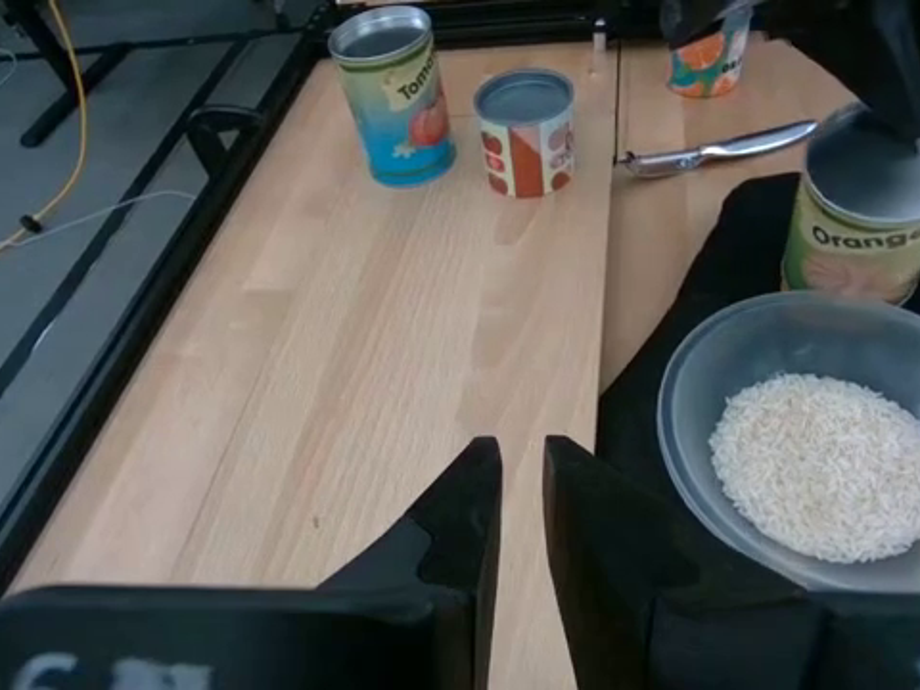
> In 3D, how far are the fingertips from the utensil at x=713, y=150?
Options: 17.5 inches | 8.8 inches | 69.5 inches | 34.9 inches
17.5 inches
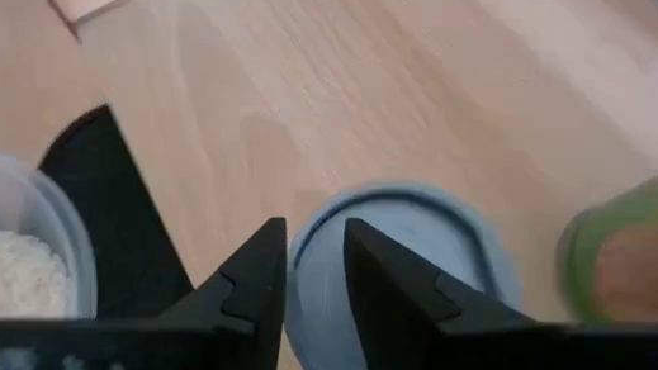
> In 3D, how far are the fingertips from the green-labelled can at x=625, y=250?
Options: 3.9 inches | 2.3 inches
3.9 inches
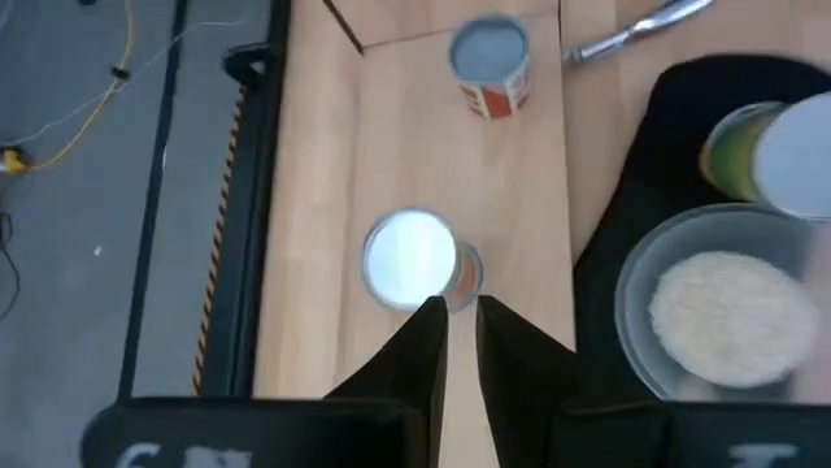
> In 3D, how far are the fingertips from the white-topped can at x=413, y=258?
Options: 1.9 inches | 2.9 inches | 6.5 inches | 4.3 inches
6.5 inches
